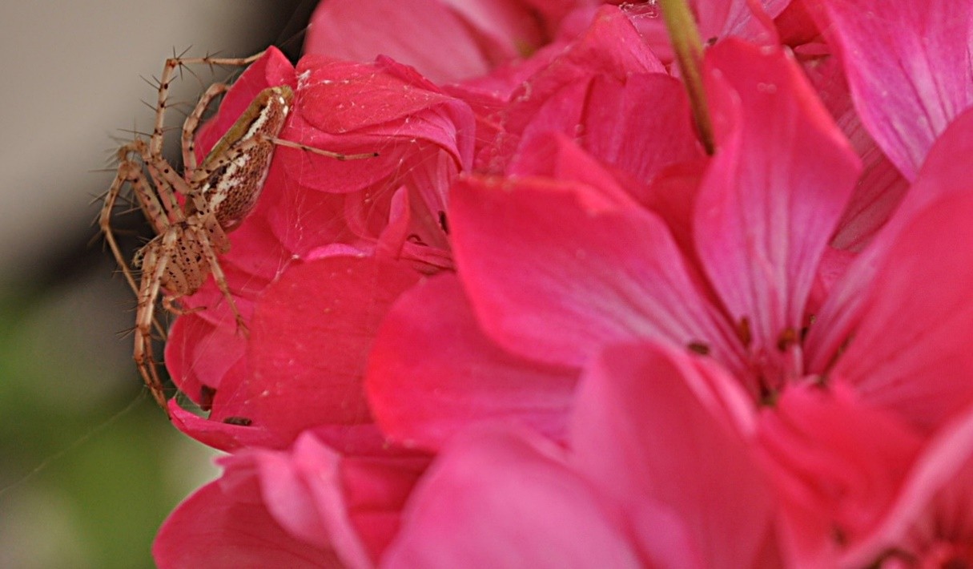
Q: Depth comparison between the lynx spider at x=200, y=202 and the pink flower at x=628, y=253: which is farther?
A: Probably the lynx spider.
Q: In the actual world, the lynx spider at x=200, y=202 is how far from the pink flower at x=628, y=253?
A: Estimated: 3.1cm.
